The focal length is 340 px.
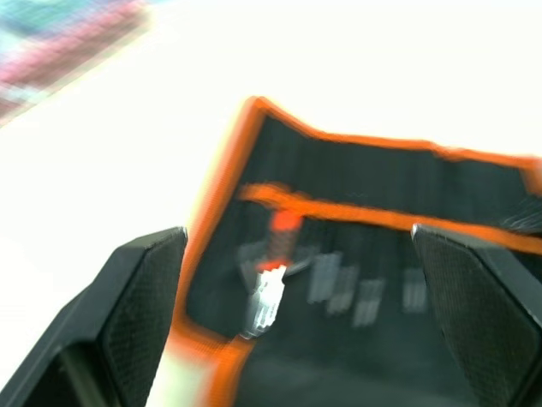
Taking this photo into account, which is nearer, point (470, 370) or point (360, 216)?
point (470, 370)

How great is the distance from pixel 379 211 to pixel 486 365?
138 mm

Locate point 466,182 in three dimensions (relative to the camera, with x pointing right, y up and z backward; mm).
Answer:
(121, 13, -206)

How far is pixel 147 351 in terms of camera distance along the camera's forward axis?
7.4cm

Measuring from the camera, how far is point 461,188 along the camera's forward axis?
0.204 meters

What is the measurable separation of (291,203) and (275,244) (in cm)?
2.9

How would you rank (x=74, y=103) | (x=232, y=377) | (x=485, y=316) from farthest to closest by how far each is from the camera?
(x=74, y=103)
(x=232, y=377)
(x=485, y=316)

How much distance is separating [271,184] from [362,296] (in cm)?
8.6

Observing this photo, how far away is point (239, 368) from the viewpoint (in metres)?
0.152

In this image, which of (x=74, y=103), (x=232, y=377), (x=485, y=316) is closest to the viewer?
(x=485, y=316)

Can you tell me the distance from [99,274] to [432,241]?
0.269 feet

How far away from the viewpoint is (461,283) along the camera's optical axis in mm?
77

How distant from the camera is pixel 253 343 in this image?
161 mm

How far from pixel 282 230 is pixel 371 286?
0.191ft

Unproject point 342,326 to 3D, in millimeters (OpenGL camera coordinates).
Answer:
(35, -60, -164)

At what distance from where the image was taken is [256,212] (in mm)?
208

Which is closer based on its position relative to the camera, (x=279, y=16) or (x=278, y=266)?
(x=278, y=266)

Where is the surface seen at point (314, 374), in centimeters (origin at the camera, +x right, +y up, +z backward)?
(1.9, -7.6, -15.0)

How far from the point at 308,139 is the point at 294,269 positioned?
93mm

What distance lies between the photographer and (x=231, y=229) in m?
0.197

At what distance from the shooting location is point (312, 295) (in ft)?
0.577

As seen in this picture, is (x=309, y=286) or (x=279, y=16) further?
(x=279, y=16)

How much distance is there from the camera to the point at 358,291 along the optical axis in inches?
6.89
